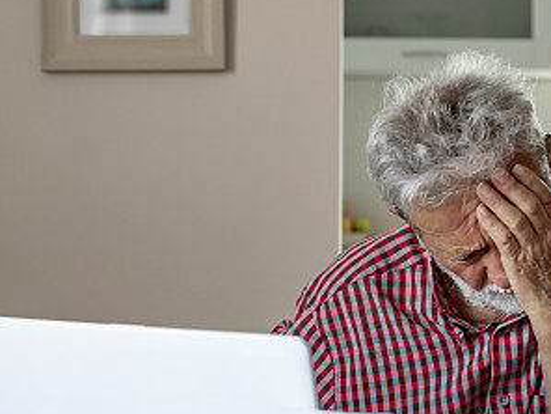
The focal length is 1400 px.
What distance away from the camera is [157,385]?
130 cm

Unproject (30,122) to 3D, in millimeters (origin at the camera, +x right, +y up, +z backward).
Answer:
(-496, 172, -2977)

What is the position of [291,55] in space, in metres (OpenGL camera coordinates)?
(0.03, 0.31, -2.93)

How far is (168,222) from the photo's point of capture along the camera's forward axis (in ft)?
9.72

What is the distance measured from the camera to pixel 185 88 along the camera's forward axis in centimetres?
295

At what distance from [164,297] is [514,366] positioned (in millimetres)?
1162

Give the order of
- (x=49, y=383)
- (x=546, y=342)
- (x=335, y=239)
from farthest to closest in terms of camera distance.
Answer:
(x=335, y=239)
(x=546, y=342)
(x=49, y=383)

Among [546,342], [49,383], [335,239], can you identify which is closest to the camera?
[49,383]

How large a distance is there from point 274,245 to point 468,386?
3.38 ft

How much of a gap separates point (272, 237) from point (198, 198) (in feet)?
0.57

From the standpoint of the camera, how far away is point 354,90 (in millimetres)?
4847

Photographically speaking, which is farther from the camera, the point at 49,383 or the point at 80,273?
the point at 80,273

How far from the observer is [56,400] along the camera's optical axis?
4.54ft

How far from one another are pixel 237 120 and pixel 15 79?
456 mm

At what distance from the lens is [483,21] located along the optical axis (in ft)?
14.8

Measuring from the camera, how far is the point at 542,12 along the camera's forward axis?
4.47 m

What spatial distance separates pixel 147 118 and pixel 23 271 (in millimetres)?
409

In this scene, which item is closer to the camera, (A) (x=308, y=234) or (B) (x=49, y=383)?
(B) (x=49, y=383)

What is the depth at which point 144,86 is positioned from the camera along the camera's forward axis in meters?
2.96

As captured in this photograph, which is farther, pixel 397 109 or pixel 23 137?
pixel 23 137

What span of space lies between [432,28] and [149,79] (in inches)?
70.8

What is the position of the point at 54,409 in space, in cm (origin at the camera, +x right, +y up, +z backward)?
(-21, -20, -139)

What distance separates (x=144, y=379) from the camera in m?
1.30
